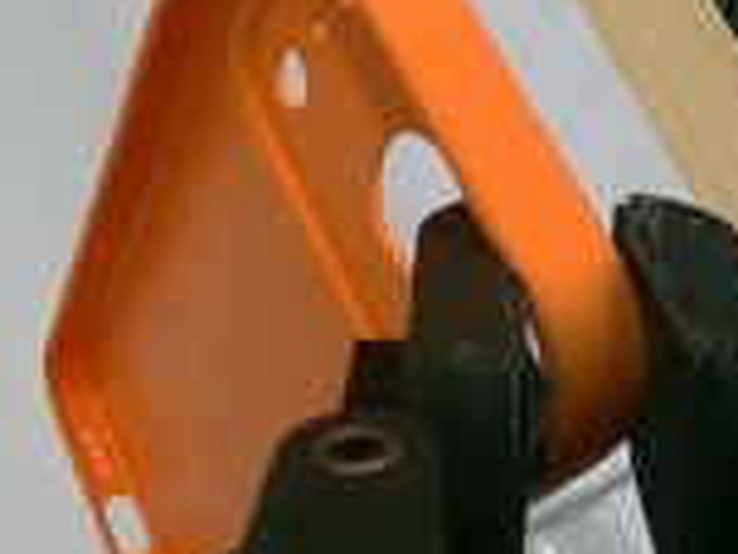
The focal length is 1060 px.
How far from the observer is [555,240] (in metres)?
0.086

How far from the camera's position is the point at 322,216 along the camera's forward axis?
12.7 cm

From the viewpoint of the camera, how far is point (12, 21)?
0.365 metres

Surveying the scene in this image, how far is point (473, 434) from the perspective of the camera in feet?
0.237

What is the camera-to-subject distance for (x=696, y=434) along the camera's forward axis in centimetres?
7.2

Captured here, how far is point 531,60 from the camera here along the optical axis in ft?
1.398

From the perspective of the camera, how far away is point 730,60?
1.618 ft

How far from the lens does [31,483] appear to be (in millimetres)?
307

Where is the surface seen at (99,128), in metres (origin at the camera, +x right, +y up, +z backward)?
(-0.088, 0.050, -0.358)

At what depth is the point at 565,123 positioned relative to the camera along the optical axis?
41.7 centimetres

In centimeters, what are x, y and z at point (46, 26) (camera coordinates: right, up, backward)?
(-10.8, 8.5, -36.7)

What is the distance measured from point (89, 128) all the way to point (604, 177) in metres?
0.193

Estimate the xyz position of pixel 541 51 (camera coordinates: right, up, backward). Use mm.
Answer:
(72, 94, -429)
